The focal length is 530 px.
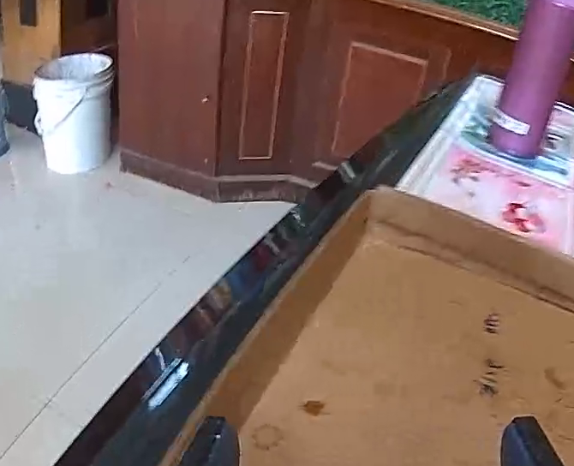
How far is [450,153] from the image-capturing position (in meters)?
0.49

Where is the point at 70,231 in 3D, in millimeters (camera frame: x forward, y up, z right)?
(1575, 17, -689)

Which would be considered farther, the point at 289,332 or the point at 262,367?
the point at 289,332

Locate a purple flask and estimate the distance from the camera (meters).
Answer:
[535, 52], 0.463 meters

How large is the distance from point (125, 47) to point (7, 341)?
965mm

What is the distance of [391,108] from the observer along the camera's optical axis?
1.48 meters

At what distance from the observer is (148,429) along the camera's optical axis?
0.24m

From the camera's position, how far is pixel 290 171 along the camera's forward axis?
175.2 centimetres

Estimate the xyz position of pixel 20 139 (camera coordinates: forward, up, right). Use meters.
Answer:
(2.047, 0.420, -1.155)

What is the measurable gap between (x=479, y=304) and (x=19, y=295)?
1351 mm

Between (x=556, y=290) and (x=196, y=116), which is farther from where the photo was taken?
(x=196, y=116)

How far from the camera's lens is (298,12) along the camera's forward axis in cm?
143.4

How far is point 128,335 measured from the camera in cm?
125.8

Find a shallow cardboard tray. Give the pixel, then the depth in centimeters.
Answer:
(503, 245), 32.9 centimeters

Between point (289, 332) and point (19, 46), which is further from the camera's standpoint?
point (19, 46)

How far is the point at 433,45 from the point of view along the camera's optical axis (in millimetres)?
1326

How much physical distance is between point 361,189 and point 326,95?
1198mm

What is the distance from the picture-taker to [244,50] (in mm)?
1471

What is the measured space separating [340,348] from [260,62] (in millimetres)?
1362
